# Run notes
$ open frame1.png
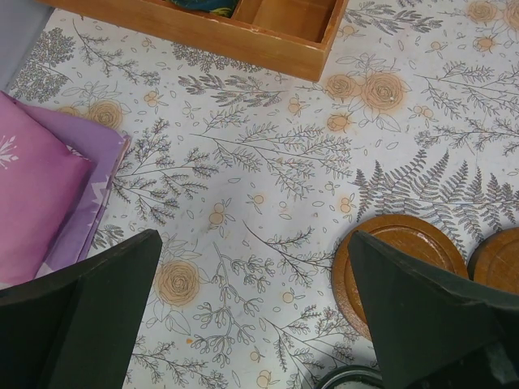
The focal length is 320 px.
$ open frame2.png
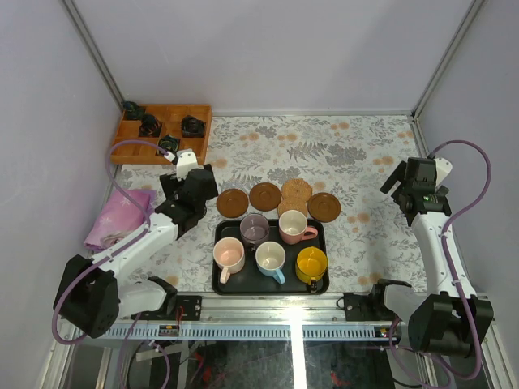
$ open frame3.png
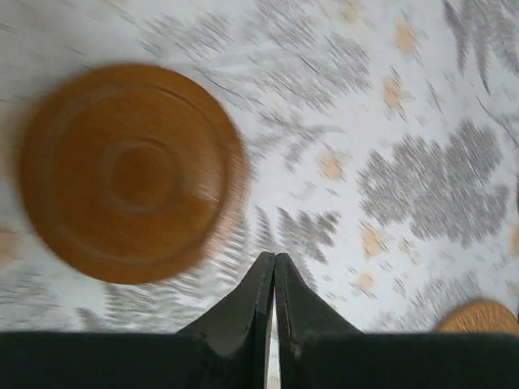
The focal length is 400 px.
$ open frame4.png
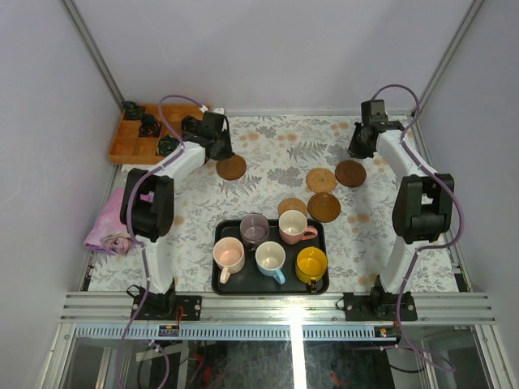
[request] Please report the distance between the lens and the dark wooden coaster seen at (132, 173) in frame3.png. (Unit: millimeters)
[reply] 202 mm.
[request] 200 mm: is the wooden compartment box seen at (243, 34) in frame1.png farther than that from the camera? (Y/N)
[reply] Y.
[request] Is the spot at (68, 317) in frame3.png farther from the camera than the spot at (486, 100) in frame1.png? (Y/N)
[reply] N.
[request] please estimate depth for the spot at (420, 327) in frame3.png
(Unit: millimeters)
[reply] 277 mm.
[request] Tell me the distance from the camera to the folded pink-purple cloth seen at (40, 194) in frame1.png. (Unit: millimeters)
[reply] 251 mm.
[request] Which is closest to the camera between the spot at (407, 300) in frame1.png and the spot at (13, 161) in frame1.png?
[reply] The spot at (407, 300) in frame1.png.
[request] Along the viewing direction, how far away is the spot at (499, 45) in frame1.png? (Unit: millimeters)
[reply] 313 mm.
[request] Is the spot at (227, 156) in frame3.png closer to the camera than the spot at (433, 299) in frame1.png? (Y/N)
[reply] N.
